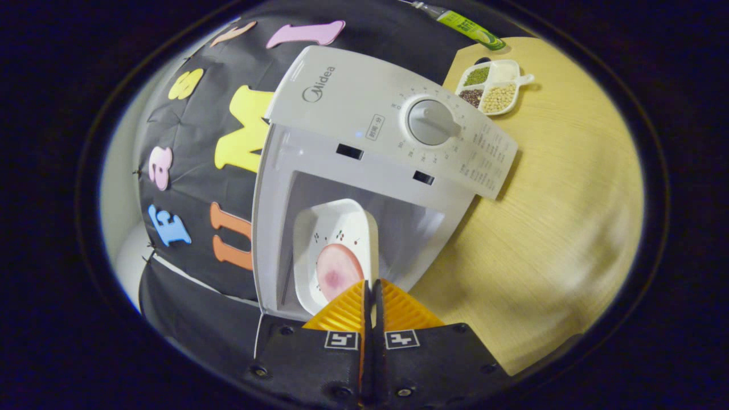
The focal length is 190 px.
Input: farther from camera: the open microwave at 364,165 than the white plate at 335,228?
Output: no
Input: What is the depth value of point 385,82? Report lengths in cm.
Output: 9.2 cm
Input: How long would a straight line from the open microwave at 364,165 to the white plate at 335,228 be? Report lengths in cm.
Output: 7.8 cm
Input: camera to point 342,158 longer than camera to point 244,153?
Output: no
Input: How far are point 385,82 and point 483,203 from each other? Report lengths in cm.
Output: 18.9 cm
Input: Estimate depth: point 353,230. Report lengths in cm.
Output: 15.7 cm
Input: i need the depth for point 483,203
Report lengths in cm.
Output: 19.2 cm
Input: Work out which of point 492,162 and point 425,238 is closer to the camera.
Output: point 492,162
